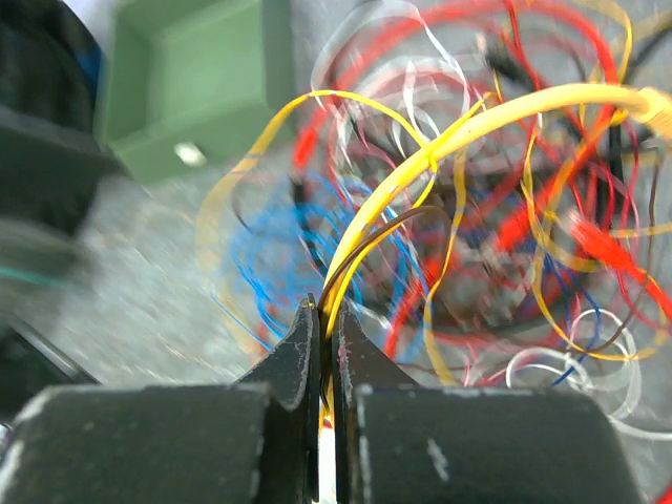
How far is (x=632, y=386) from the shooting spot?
0.234m

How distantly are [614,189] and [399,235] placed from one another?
0.135 m

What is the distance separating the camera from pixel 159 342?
1.236 feet

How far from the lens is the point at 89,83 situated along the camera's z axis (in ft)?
1.502

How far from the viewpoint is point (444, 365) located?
27.4 centimetres

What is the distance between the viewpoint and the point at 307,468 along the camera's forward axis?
5.9 centimetres

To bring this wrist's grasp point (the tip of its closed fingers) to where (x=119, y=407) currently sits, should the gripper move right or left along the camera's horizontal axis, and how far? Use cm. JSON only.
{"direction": "left", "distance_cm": 1.6}

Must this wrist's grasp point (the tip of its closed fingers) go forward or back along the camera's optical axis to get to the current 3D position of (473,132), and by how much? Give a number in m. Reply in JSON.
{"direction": "back", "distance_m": 0.031}

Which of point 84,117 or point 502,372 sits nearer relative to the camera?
point 502,372

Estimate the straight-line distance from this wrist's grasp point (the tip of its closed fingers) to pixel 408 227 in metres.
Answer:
0.157

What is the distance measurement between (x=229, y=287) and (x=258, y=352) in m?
0.065

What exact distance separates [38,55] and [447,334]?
478 millimetres

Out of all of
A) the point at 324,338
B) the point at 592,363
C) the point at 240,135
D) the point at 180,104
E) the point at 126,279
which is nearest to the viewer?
the point at 324,338

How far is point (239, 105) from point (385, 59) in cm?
13.3

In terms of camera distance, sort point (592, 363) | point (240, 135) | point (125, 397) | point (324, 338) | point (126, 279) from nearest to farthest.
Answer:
point (125, 397), point (324, 338), point (592, 363), point (240, 135), point (126, 279)

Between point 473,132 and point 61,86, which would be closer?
point 473,132

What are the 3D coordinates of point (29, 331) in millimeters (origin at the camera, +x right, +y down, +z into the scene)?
(-339, 87, 452)

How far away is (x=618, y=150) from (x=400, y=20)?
21.1 centimetres

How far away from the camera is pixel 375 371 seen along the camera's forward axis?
0.084m

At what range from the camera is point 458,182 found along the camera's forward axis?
0.924ft

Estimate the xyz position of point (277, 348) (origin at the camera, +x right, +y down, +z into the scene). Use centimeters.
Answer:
(-1.4, 2.3, 9.9)

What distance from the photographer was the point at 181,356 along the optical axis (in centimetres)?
36.4

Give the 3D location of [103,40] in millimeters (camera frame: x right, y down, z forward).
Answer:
(-302, -278, 531)

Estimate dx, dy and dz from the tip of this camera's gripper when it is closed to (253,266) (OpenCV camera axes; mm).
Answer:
(-68, -9, 206)

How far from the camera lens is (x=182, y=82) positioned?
448 mm

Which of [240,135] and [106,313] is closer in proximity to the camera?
[240,135]

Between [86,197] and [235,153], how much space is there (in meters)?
0.199
